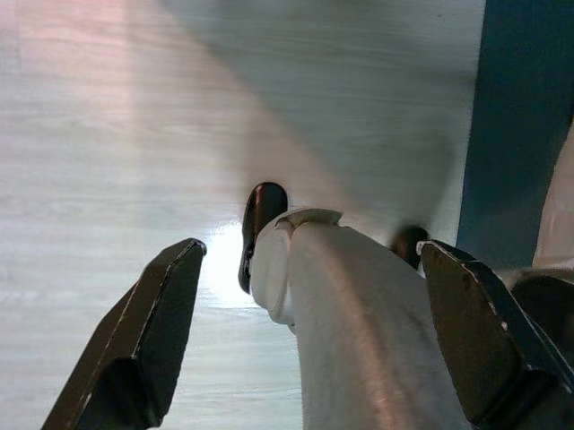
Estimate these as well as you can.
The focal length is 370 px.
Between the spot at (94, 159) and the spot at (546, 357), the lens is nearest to the spot at (546, 357).
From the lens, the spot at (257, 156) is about 613 millimetres away.
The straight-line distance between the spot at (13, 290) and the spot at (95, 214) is 192 millimetres.
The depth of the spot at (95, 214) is 609 millimetres.
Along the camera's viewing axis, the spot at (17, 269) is 608 millimetres out.
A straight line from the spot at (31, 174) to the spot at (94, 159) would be 102 millimetres long.
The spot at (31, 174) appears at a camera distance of 587 millimetres.
